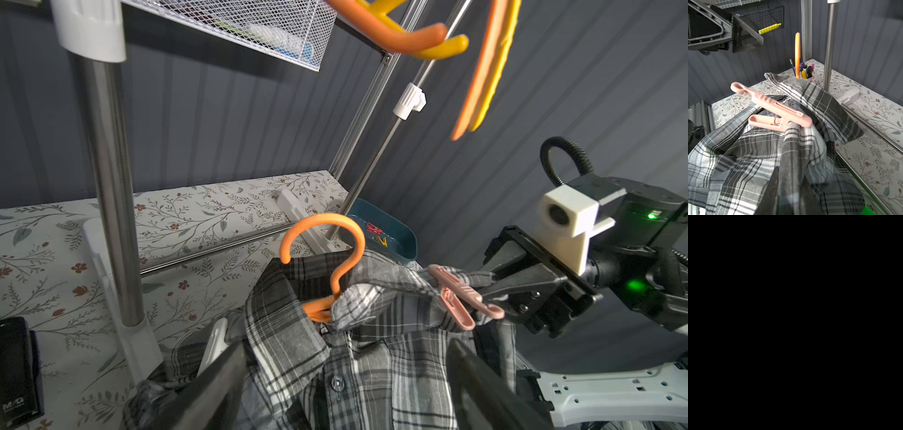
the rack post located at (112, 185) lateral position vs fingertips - Left by 177 millimeters
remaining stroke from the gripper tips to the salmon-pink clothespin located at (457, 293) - 87 millimeters
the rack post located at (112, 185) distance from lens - 183 millimeters
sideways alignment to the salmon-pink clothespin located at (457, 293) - Right by 94 millimeters
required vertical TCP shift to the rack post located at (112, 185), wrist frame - Up by 24 millimeters
